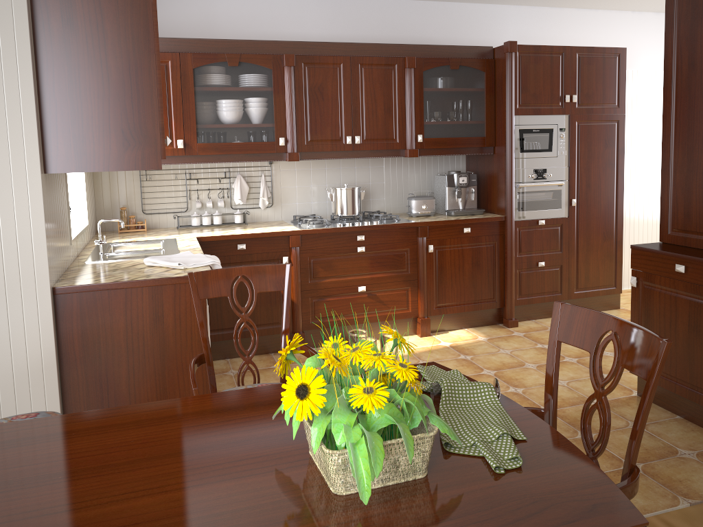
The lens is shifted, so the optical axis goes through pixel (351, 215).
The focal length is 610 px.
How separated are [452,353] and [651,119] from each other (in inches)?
121

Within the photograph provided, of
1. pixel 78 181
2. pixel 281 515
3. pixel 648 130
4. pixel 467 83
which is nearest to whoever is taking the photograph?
pixel 281 515

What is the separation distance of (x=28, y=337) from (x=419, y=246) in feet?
8.41

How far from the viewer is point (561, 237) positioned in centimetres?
457

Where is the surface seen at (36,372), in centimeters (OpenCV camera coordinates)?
(-119, 60, 230)

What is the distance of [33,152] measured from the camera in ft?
7.40

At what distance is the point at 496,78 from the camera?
4390 millimetres

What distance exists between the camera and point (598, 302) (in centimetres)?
475

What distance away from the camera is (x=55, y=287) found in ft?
7.79

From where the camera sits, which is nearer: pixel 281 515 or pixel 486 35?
pixel 281 515

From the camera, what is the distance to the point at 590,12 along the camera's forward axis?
16.8 feet

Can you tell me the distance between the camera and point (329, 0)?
4.45 meters

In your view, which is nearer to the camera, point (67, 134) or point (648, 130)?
point (67, 134)

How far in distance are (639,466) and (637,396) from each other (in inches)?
29.7

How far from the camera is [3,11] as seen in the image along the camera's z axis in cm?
215

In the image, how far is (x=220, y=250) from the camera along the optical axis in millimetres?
3801

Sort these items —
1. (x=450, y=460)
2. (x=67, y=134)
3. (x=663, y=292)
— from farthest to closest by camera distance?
1. (x=663, y=292)
2. (x=67, y=134)
3. (x=450, y=460)

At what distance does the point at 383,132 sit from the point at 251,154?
0.92 metres

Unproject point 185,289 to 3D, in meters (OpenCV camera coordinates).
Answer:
(-0.69, 0.31, 2.53)

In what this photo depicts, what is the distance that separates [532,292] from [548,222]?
54 centimetres

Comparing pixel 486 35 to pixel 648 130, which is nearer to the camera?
pixel 486 35

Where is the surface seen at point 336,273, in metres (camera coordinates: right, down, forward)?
(-0.10, 0.39, 4.05)

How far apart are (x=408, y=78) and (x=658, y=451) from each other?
2677mm
